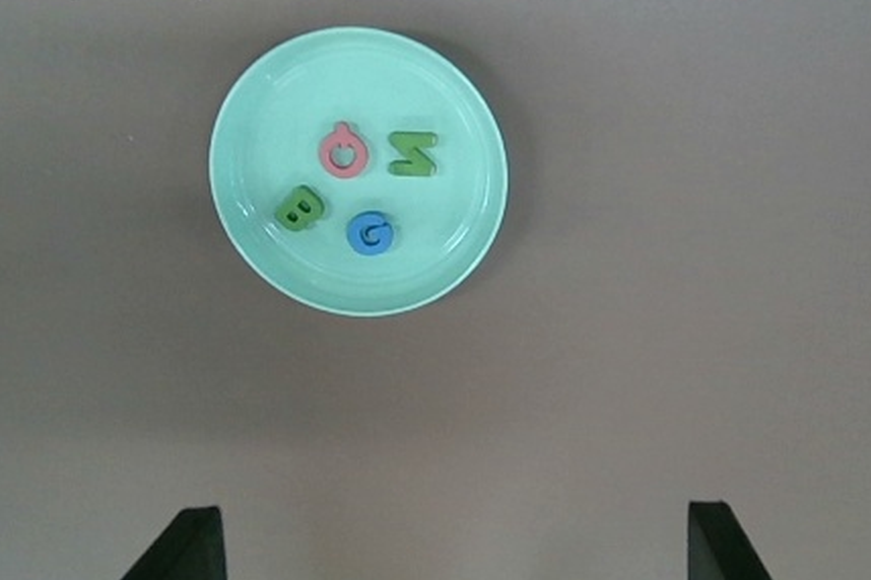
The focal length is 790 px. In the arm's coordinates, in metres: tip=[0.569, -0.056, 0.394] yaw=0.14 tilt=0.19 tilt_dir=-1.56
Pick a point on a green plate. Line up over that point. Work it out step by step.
Green plate: at (356, 153)
Spot straight below the gripper: (498, 155)
Offset right in the image ≈ -0.097 m
Offset up in the image ≈ -0.001 m
Image right, in the arm's axes = (cos(yaw), sin(yaw)) = (cos(0.14), sin(0.14)) = (0.990, 0.140)
Image up, in the arm's axes = (-sin(yaw), cos(yaw)) = (-0.140, 0.990)
Move = offset right * image right + offset up * image up = -0.097 * (0.990, 0.140) + (-0.001) * (-0.140, 0.990) = (-0.096, -0.015) m
Goal = tip + move = (0.569, -0.056) + (-0.096, -0.015) = (0.473, -0.071) m
Length of the move = sqrt((-0.096)^2 + (-0.015)^2) = 0.097 m
Already lined up (within 0.02 m)? 0.097 >= 0.02, so no
